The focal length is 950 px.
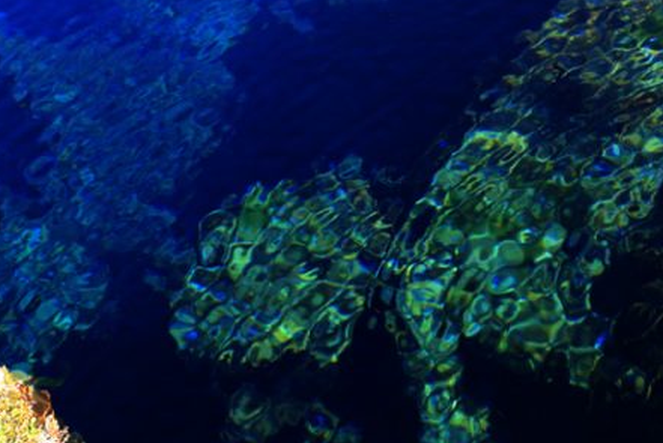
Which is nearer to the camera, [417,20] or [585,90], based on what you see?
[585,90]

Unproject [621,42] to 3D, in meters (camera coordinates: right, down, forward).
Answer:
(7.74, -4.79, 25.89)

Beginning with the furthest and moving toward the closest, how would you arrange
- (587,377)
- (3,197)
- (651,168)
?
(3,197)
(651,168)
(587,377)

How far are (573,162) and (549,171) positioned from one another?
0.62 metres

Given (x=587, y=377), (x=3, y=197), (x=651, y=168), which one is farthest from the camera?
(x=3, y=197)

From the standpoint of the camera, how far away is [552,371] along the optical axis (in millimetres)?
18687

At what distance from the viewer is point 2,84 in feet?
98.9

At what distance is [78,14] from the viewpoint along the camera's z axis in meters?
32.5

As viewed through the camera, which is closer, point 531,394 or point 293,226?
point 531,394

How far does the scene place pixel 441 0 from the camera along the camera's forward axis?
29586mm

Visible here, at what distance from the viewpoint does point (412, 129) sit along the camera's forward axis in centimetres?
2502

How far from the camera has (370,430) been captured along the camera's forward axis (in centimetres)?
1860

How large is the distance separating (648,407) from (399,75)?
12.6 metres

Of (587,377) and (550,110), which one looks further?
(550,110)

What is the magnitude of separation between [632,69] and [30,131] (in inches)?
674

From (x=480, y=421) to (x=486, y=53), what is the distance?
40.3 feet

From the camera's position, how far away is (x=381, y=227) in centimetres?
2231

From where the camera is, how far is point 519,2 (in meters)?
28.7

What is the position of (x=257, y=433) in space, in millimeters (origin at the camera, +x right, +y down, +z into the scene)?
(-1480, 4225, 18970)

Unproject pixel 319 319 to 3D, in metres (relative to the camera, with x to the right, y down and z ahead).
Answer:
(-0.27, 2.11, 20.61)

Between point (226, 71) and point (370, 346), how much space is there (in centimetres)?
1233

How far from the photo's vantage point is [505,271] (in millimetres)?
20613

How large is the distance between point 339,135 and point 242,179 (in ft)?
9.41
